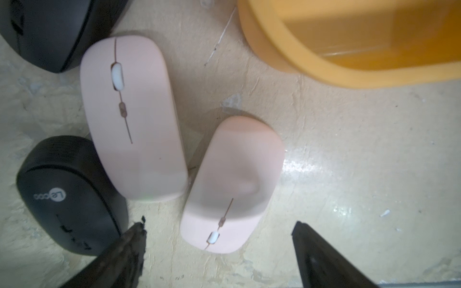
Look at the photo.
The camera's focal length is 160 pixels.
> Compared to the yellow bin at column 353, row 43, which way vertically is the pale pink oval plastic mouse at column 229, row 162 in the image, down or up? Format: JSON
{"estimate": "down"}
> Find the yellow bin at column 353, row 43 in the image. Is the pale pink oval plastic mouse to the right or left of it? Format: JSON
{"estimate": "left"}
